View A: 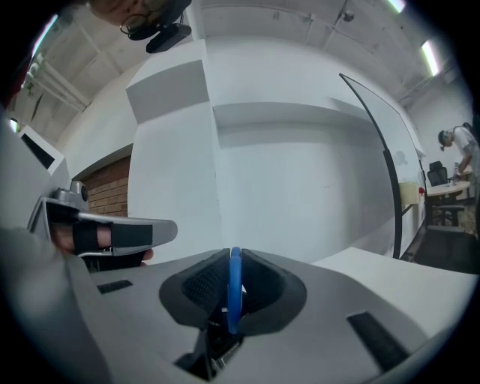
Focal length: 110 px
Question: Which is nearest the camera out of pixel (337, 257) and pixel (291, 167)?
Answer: pixel (337, 257)

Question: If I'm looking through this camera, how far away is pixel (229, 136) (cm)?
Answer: about 58.0 centimetres

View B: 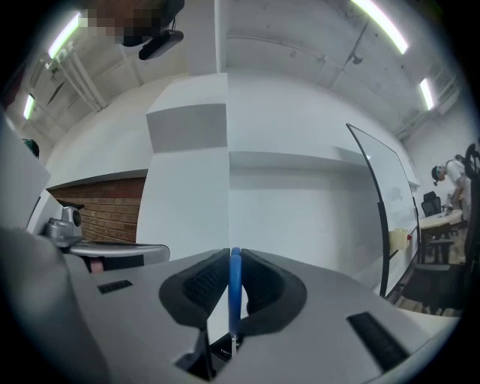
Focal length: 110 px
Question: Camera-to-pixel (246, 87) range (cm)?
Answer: about 81.1 centimetres

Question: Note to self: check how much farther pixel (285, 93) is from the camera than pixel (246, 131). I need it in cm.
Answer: about 23.1 centimetres

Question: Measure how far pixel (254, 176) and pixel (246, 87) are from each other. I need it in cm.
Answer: about 87.1 centimetres

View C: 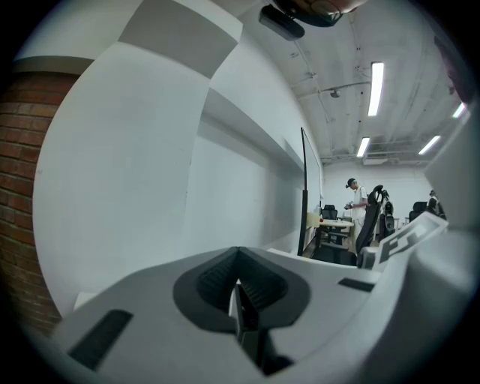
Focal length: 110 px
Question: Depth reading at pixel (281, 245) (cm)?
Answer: about 118.0 centimetres

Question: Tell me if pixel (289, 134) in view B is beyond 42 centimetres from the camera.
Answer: yep

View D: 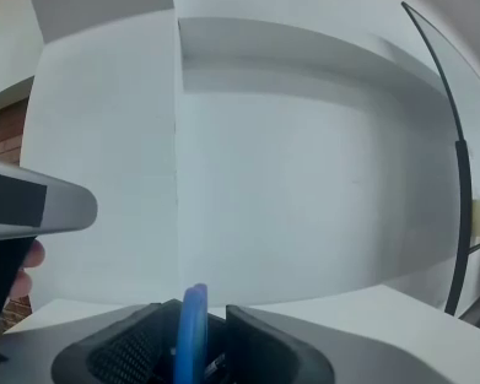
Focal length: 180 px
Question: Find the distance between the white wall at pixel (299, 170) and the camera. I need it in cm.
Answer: about 57.8 centimetres

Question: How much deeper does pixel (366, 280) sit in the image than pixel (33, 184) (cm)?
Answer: about 57.7 centimetres

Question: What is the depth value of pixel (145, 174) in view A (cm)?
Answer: about 37.3 centimetres

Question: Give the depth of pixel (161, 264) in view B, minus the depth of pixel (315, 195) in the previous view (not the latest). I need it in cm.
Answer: -112.1 centimetres

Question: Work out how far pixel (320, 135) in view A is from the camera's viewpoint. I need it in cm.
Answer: about 58.6 centimetres

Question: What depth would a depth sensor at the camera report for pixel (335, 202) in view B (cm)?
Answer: about 64.8 centimetres

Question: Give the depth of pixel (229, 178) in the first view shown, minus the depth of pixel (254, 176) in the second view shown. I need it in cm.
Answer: -11.7 centimetres

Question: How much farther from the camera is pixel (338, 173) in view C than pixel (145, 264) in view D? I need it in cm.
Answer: 345.1 centimetres

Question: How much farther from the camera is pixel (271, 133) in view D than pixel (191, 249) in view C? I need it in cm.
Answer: 10.1 centimetres

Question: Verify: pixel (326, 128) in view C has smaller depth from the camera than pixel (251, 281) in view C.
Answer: nope

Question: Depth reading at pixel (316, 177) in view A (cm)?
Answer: about 55.2 centimetres

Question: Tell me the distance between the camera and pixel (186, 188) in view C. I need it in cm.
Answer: about 28.6 centimetres

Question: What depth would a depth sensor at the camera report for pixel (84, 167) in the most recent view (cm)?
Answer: about 28.8 centimetres

